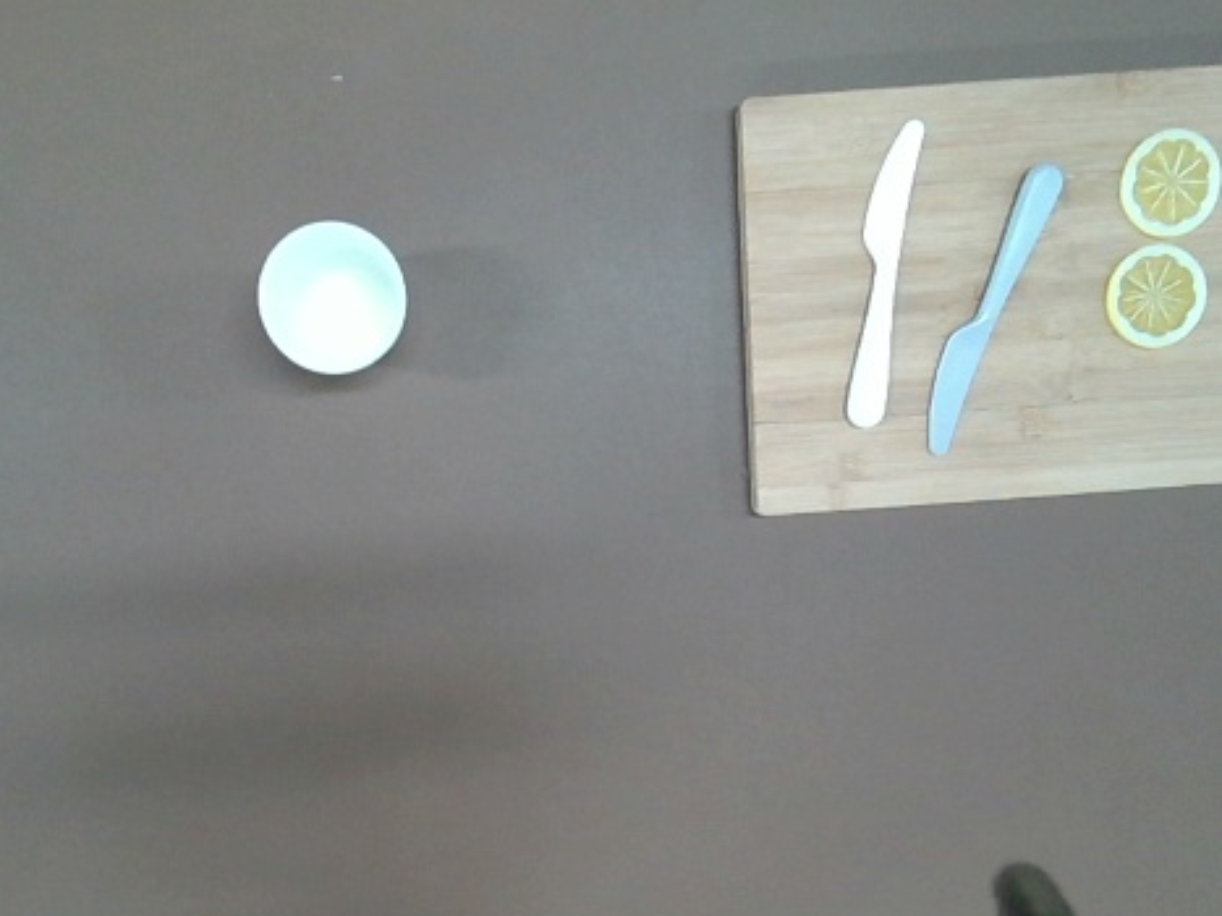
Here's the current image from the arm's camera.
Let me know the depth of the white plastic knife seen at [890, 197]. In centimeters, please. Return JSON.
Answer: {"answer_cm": 57.7}
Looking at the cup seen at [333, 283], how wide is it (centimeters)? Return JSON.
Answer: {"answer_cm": 7.5}
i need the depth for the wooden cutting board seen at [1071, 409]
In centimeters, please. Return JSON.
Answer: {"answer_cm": 60.3}
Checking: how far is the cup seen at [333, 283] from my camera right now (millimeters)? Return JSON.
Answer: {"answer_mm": 540}
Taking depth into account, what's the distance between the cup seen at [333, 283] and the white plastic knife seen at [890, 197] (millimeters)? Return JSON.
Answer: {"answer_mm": 319}
